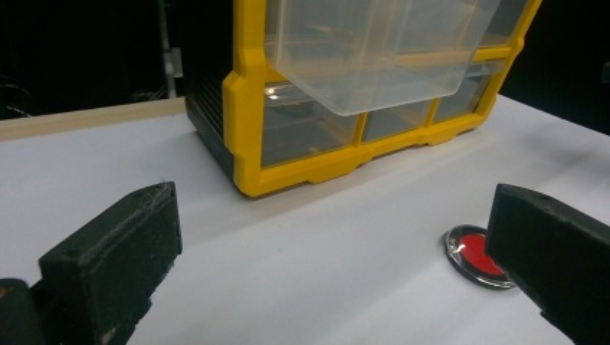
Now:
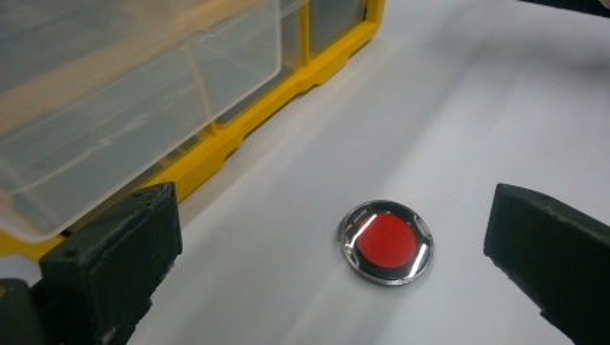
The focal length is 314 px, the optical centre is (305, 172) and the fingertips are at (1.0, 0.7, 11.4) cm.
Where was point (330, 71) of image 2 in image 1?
[442, 138]
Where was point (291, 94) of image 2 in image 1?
[411, 142]
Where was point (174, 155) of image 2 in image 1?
[324, 150]
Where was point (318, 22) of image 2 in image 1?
[444, 104]
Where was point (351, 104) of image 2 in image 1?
[456, 164]
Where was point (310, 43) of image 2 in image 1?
[435, 114]
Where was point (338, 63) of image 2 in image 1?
[449, 135]
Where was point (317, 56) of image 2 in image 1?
[436, 123]
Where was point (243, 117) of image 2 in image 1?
[378, 142]
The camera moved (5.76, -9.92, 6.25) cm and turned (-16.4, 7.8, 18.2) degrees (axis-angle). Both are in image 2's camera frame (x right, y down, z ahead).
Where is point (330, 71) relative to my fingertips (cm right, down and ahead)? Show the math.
In image 1: (442, 138)
Lens distortion: small
With the camera's turn undone = (442, 138) rotated by (16.4, -7.8, -18.2) degrees = (372, 9)
Shift in y = 9 - 71 = -62 px
Pixels from centre = 9 - 172 = -163 px
Depth = (focal length · move down - pixels from centre · move ahead) / shift = (314 · (-9.92) - (-163) · 6.25) / (-62) = (-3114.88 - (-1018.75)) / (-62) = -2096.13 / (-62) = 33.8 cm
Right of the camera ≈ 2.7 cm
Down from the camera ≈ -11.0 cm
Offset = (right, down, depth) - fingertips = (2.7, -11.0, 33.8) - (1.0, 0.7, 11.4) = (1.7, -11.7, 22.4) cm
Between the fingers? no
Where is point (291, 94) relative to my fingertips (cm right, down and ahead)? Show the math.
In image 1: (411, 142)
Lens distortion: small
With the camera's turn undone = (411, 142) rotated by (16.4, -7.8, -18.2) degrees = (343, 23)
Shift in y = 23 - 94 = -71 px
Pixels from centre = 23 - 172 = -149 px
Depth = (focal length · move down - pixels from centre · move ahead) / shift = (314 · (-9.92) - (-149) · 6.25) / (-71) = (-3114.88 - (-931.25)) / (-71) = -2183.63 / (-71) = 30.8 cm
Right of the camera = (x - centre x) · depth / focal length = (291 - 305) · 30.8 / 314 = -1.4 cm
Down from the camera = (y - centre y) · depth / focal length = (94 - 172) · 30.8 / 314 = -7.7 cm
Offset = (right, down, depth) - fingertips = (-1.4, -7.7, 30.8) - (1.0, 0.7, 11.4) = (-2.4, -8.4, 19.4) cm
Between the fingers? no
